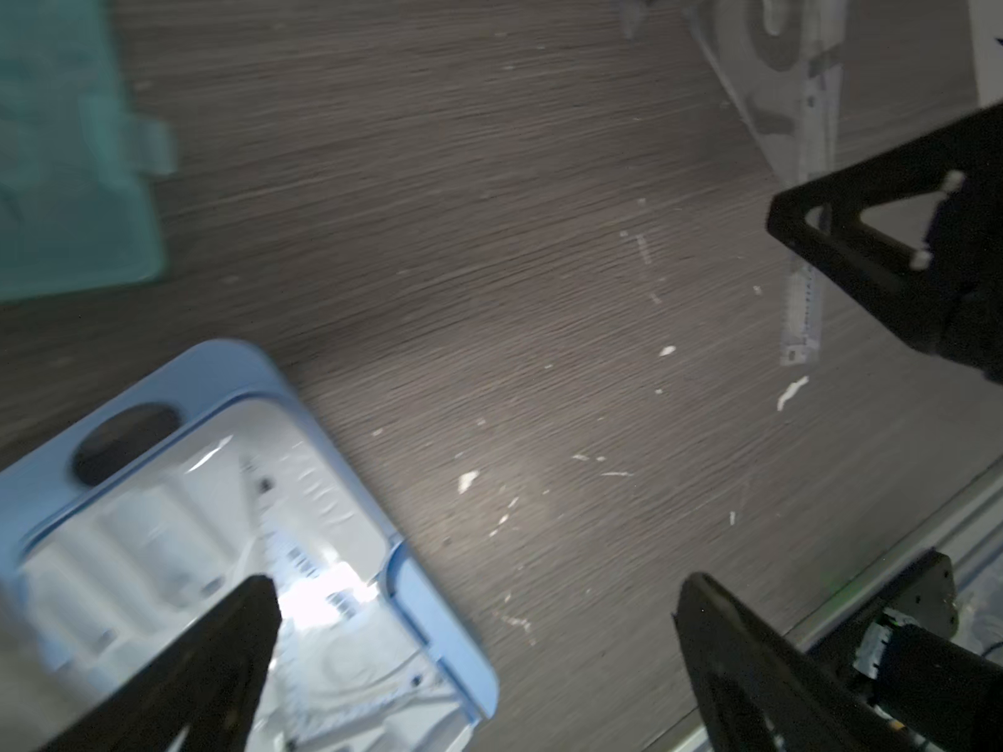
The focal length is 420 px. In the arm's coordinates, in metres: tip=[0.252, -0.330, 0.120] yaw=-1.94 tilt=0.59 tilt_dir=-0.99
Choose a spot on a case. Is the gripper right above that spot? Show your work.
Case: at (241, 365)
Going straight down, the gripper lands at: (382, 483)
Gap right in the image ≈ -0.055 m
Gap up in the image ≈ 0.051 m
Image right, in the arm's axes = (cos(yaw), sin(yaw)) = (cos(-1.94), sin(-1.94)) = (-0.361, -0.933)
Image up, in the arm's axes = (-sin(yaw), cos(yaw)) = (0.933, -0.361)
Move = gap right × image right + gap up × image up = -0.055 × (-0.361, -0.933) + 0.051 × (0.933, -0.361) = (0.067, 0.033) m
Target = tip + move = (0.252, -0.330) + (0.067, 0.033) = (0.319, -0.297) m
Distance to move = √(0.067² + 0.033²) = 0.075 m
Lined up (within 0.02 m)? 0.075 ≥ 0.02, so no
